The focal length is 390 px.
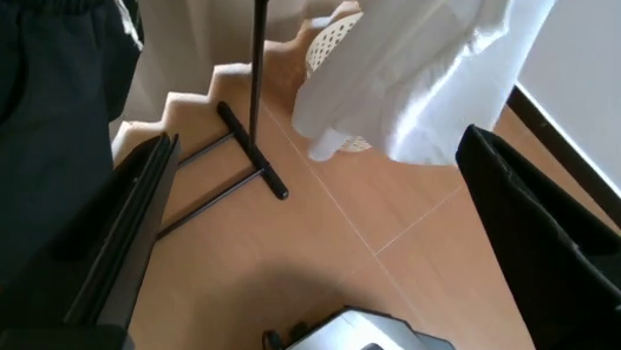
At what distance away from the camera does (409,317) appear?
1236 millimetres

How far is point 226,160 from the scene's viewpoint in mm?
1308

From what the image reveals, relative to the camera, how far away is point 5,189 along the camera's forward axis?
0.33m

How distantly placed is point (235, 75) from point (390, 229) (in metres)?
0.78

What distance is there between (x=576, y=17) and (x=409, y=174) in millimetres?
683

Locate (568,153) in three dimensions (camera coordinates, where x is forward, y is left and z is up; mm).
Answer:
(1445, -932, 81)

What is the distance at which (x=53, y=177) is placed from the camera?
376 millimetres

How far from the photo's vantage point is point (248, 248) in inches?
48.30

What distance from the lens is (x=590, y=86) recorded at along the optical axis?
126.1 cm

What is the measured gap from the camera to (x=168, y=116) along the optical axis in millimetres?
1322

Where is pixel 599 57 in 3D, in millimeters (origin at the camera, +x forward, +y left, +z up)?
(1194, -867, 355)

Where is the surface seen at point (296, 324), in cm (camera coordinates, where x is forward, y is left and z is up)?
(117.0, 4.2, -44.4)

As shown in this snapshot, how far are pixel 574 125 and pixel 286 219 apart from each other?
1048 mm

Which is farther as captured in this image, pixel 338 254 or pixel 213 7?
pixel 338 254

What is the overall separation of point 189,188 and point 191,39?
1.576 ft

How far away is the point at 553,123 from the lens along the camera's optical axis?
56.27 inches

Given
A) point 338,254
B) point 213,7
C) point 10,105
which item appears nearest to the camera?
point 10,105

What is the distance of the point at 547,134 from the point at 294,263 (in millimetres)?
1046

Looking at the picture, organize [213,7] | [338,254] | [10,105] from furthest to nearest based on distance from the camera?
[338,254] → [213,7] → [10,105]

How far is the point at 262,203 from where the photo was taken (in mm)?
1282

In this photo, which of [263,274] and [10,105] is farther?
[263,274]

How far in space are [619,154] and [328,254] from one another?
1007 millimetres
